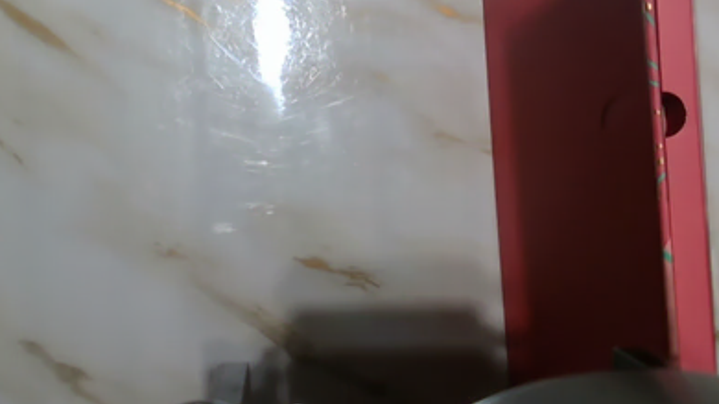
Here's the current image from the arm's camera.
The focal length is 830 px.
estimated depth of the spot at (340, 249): 431 mm
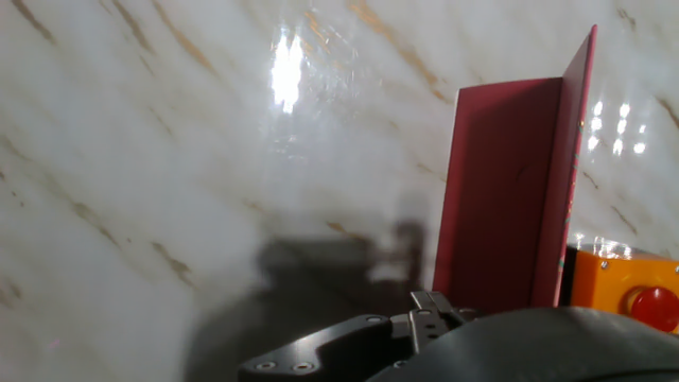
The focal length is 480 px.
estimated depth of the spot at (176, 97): 398 mm
